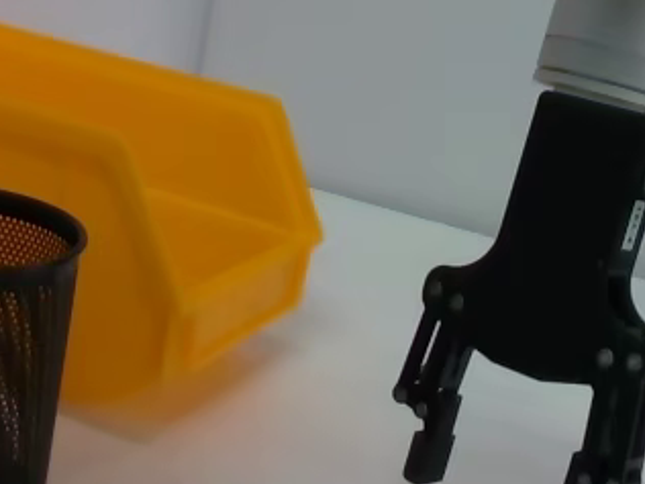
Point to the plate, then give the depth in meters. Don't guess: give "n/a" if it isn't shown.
n/a

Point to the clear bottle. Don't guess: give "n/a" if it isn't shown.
n/a

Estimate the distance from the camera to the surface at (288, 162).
0.597 m.

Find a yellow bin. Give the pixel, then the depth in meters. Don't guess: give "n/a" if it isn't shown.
(119, 250), 0.488 m

